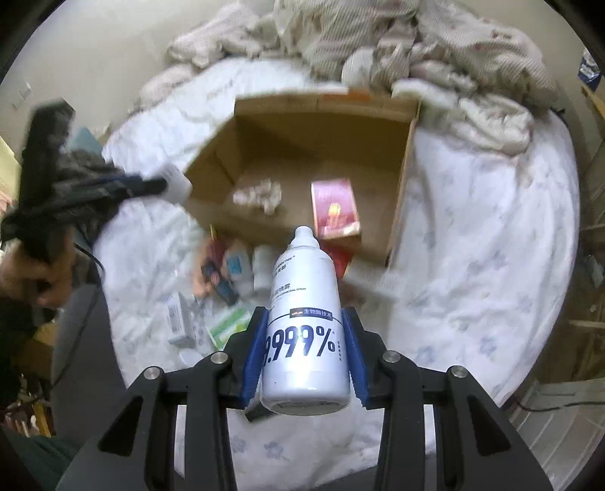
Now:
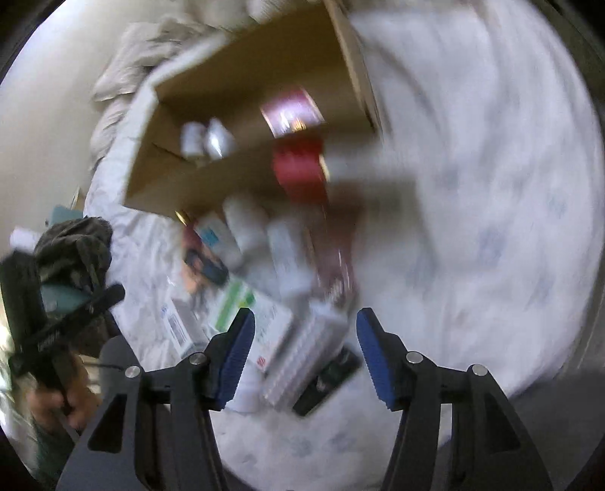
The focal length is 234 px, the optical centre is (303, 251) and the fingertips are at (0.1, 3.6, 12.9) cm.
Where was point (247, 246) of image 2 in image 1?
[261, 287]
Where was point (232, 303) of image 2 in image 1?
[233, 322]
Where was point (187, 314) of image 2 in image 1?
[185, 310]
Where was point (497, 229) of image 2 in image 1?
[434, 349]
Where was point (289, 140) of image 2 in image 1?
[328, 243]
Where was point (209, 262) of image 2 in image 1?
[226, 282]
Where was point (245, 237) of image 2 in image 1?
[265, 281]
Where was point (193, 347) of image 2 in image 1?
[186, 338]
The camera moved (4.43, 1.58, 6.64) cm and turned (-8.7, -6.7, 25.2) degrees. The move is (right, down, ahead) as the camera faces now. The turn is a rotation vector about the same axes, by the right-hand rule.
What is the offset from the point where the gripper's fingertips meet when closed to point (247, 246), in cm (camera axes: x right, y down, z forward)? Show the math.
Same point in image 1: (261, 287)
Lens distortion: small
Without the rotation = (261, 287) rotated by (8.7, 6.7, -25.2) degrees = (300, 260)
Parallax in x = 300 - 247 = 53 px
Pixels from centre = 300 - 303 = -3 px
Depth = (focal length * move right - pixels from centre * move ahead) / parallax = (234 * 4.43 - (-3) * 6.64) / 53 = (1036.62 - (-19.92)) / 53 = 1056.54 / 53 = 19.9 cm
Right of the camera = (x - centre x) * depth / focal length = (247 - 303) * 19.9 / 234 = -4.8 cm
Down from the camera = (y - centre y) * depth / focal length = (246 - 251) * 19.9 / 234 = -0.4 cm
Offset = (right, down, depth) - fingertips = (-4.8, -0.4, 19.9) - (0.1, 3.6, 12.9) = (-4.9, -4.0, 7.0) cm
Between the fingers? no
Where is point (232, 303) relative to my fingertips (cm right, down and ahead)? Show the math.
Same point in image 1: (233, 322)
Lens distortion: small
Without the rotation = (233, 322) rotated by (8.7, 6.7, -25.2) degrees = (290, 300)
Parallax in x = 290 - 232 = 58 px
Pixels from centre = 290 - 303 = -13 px
Depth = (focal length * move right - pixels from centre * move ahead) / parallax = (234 * 4.43 - (-13) * 6.64) / 58 = (1036.62 - (-86.32)) / 58 = 1122.94 / 58 = 19.4 cm
Right of the camera ≈ -6.2 cm
Down from the camera ≈ 4.5 cm
Offset = (right, down, depth) - fingertips = (-6.2, 4.5, 19.4) - (0.1, 3.6, 12.9) = (-6.3, 0.9, 6.5) cm
Between the fingers? no
